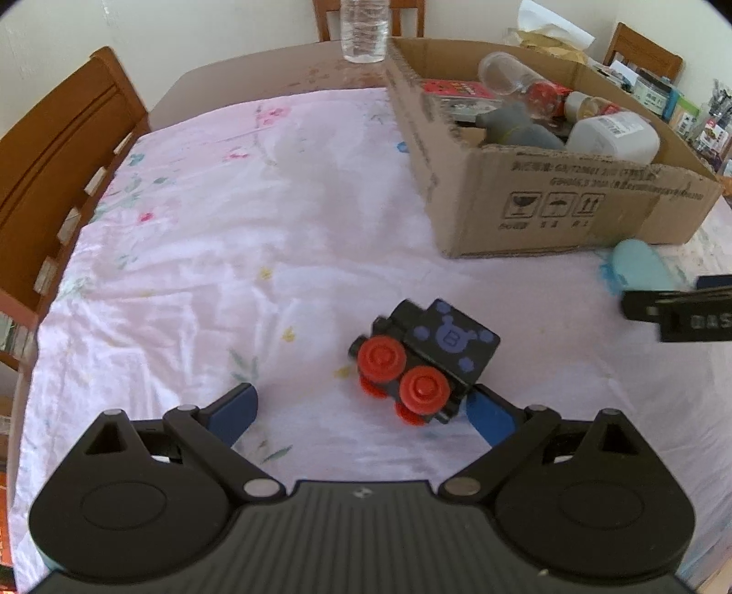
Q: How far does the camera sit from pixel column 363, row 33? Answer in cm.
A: Roughly 35.5 cm from the viewpoint.
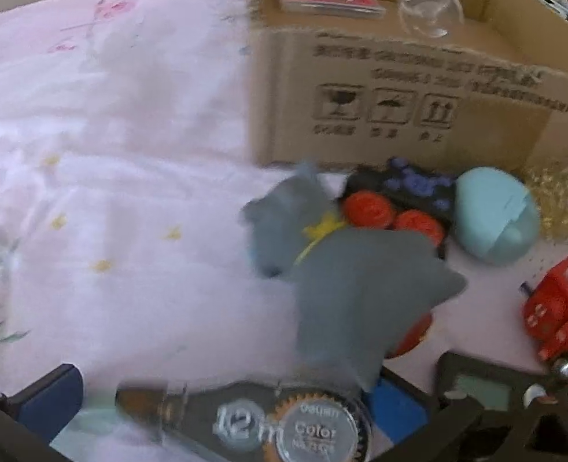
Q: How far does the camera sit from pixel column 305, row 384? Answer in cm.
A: Roughly 13.4 cm from the viewpoint.
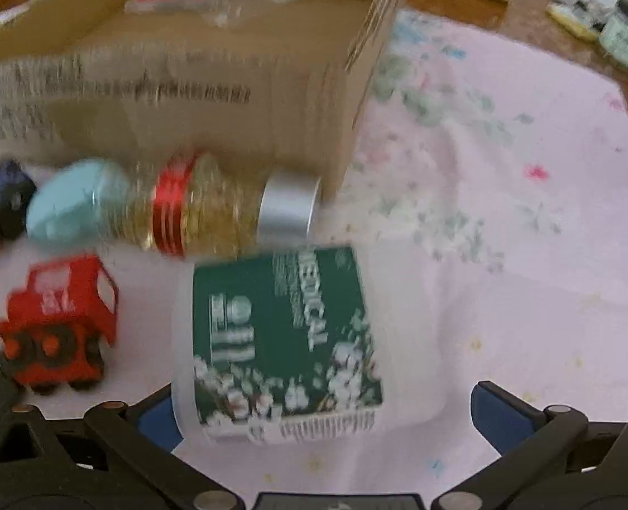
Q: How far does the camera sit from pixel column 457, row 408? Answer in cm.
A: Roughly 15.0 cm from the viewpoint.
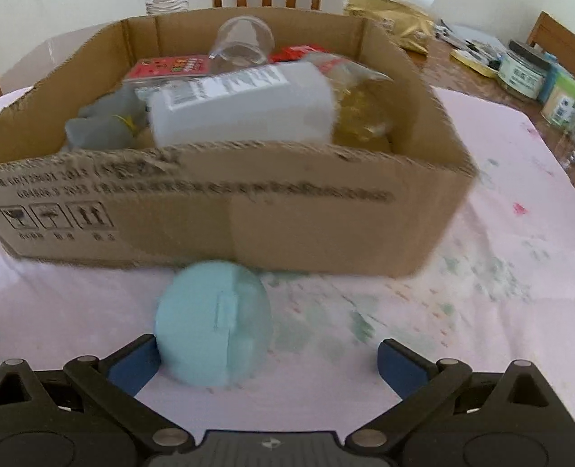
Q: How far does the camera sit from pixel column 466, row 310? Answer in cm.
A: Roughly 16.5 cm from the viewpoint.
